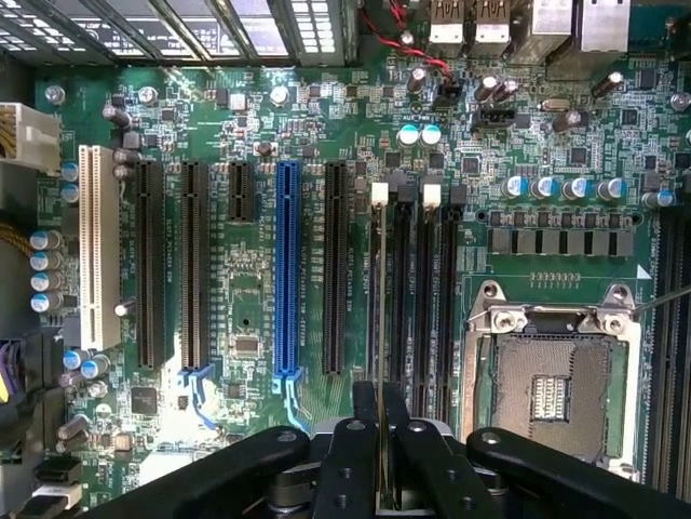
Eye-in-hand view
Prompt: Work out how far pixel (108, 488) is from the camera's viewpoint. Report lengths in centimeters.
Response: 19.6 cm

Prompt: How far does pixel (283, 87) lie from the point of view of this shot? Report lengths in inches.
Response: 7.2 in

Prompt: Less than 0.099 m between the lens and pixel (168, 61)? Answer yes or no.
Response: no

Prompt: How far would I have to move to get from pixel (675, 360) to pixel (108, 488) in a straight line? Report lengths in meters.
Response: 0.262 m

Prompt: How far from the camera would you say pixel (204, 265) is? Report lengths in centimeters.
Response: 18.3 cm

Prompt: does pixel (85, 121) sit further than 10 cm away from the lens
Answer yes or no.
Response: yes

